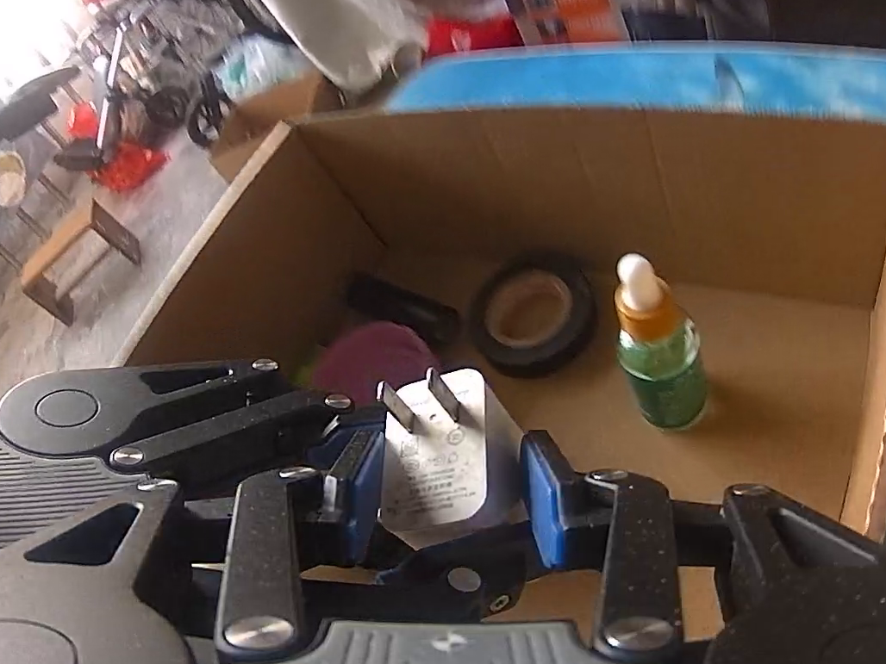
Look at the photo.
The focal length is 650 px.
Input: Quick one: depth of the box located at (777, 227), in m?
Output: 0.261 meters
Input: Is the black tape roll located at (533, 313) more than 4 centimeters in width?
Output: yes
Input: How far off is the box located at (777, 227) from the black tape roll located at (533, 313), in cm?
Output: 14.2 centimeters
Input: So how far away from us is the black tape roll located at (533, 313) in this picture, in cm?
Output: 35.4 centimeters
